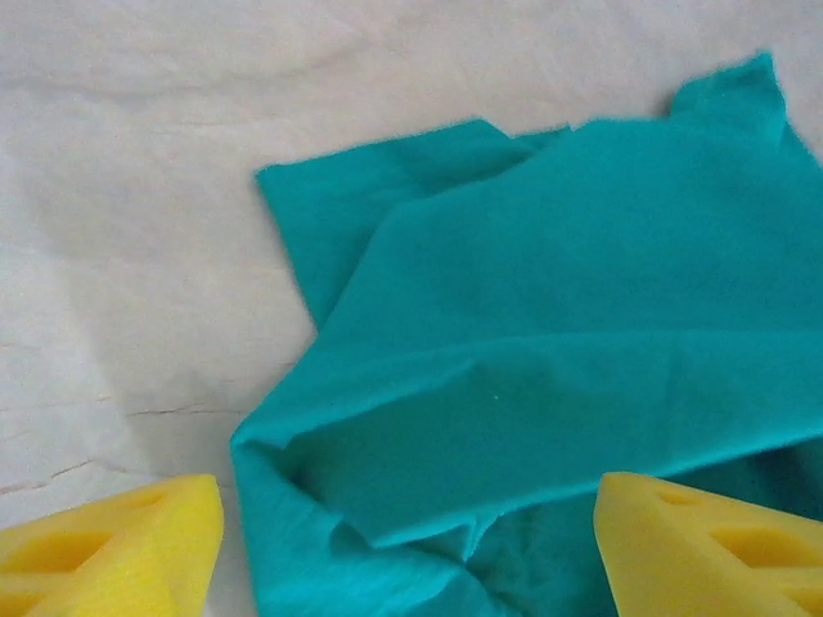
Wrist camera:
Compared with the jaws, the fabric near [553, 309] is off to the right.
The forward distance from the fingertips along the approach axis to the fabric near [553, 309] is 91 mm.
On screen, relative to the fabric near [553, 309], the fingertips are lower.
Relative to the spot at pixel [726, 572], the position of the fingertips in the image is higher.
